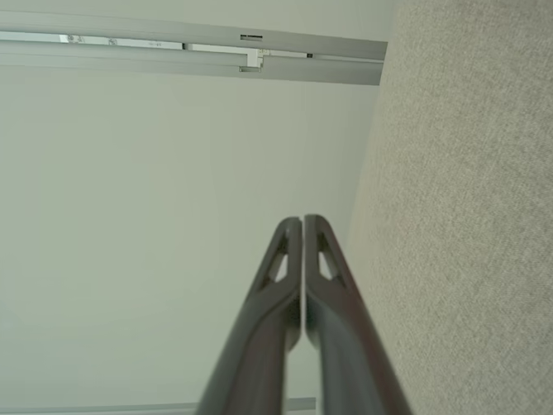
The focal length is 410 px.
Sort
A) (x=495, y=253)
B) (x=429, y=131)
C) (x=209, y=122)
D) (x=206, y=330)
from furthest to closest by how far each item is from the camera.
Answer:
1. (x=206, y=330)
2. (x=209, y=122)
3. (x=429, y=131)
4. (x=495, y=253)

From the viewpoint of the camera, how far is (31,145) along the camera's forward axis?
72.4 centimetres

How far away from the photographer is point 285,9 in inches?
24.60

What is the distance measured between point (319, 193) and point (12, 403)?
3.500ft

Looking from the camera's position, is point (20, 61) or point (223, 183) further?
point (223, 183)

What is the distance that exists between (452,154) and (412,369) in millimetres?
152

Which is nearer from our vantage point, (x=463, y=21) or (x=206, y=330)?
(x=463, y=21)

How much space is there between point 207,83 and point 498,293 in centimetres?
58.7

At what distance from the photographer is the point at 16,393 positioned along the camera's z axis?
3.732 feet

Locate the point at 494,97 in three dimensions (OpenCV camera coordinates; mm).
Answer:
(110, -55, 200)

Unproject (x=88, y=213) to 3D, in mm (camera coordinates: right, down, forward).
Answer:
(-368, 12, 810)

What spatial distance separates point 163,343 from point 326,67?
0.778 meters

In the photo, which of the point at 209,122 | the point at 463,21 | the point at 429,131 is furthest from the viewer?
the point at 209,122

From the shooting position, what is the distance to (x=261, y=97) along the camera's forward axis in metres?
0.698

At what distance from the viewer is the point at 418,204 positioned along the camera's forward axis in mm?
281

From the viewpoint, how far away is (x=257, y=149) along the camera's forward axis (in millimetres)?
751

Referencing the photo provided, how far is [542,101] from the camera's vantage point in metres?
0.169

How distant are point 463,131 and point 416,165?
2.37 inches

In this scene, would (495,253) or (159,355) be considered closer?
(495,253)

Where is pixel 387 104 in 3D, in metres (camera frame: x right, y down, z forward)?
(0.100, -0.093, 0.363)

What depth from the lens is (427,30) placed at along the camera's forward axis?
0.912 ft

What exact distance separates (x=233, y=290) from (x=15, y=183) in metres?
0.490

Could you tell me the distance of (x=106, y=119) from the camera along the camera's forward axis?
0.704 metres
